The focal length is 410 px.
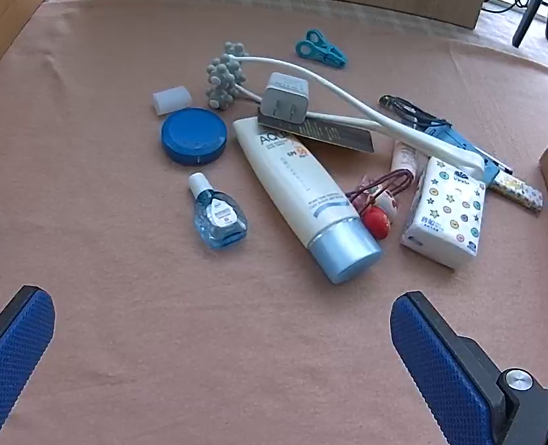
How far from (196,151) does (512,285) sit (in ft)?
0.884

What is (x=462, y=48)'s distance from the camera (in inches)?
17.49

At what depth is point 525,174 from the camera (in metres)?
0.353

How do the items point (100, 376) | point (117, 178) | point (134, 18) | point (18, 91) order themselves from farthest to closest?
point (134, 18) → point (18, 91) → point (117, 178) → point (100, 376)

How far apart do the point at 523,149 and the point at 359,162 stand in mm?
206

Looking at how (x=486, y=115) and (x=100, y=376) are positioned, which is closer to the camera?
(x=100, y=376)

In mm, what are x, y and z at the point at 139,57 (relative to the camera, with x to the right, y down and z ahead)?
(-125, -155, 348)

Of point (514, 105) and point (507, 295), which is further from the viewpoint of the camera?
point (514, 105)

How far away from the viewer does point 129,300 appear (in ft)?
0.776

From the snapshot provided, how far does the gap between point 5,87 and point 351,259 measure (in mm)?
334

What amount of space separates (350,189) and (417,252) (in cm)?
7.0

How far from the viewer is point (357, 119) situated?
12.61 inches

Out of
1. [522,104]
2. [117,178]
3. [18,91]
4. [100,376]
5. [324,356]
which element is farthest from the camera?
[522,104]

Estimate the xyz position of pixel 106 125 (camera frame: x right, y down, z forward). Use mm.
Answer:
(-133, -76, 300)

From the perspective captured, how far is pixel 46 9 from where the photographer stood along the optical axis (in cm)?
37.4

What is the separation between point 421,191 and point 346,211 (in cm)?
7.1

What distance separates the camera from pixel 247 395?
0.723 feet

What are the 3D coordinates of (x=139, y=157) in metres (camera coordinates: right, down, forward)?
(-0.100, -0.048, 0.290)

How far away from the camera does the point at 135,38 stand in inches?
14.30

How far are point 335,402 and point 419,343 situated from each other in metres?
0.149

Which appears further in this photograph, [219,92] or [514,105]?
[514,105]

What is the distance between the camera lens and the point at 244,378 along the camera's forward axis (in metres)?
0.226

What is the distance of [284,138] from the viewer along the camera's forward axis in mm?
292
